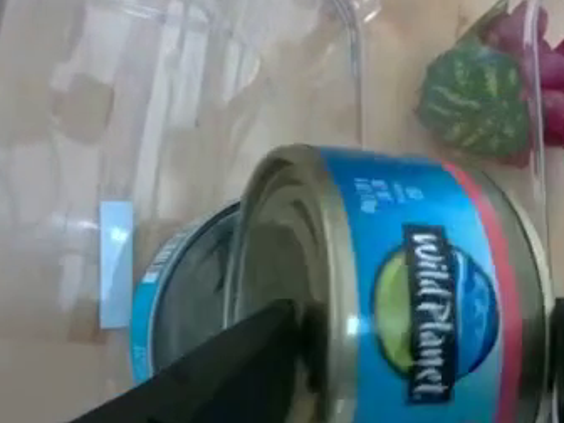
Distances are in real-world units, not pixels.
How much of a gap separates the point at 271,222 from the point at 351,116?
0.388 feet

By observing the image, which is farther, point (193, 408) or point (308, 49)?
point (308, 49)

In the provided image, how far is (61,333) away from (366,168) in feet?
0.38

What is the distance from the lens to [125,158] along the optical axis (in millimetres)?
185

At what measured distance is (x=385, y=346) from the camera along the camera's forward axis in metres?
0.09

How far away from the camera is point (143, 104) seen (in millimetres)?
190

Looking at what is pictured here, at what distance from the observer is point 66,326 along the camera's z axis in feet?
0.56

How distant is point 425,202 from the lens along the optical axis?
9.8cm

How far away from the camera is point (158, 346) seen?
0.16 metres

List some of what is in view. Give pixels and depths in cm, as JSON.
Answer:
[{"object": "blue-labelled tin can", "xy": [423, 334], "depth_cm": 8.8}]

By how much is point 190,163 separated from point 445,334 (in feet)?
0.41

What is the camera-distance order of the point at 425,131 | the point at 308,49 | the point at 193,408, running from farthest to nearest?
the point at 425,131
the point at 308,49
the point at 193,408

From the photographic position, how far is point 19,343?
0.549 ft

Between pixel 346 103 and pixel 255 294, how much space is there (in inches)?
4.82

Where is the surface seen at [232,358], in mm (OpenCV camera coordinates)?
(-7, 21, 79)

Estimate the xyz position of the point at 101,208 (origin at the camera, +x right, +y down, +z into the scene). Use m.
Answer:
(-0.055, -0.001, 0.180)

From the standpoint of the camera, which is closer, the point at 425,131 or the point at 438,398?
the point at 438,398

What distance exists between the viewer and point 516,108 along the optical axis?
0.20 meters
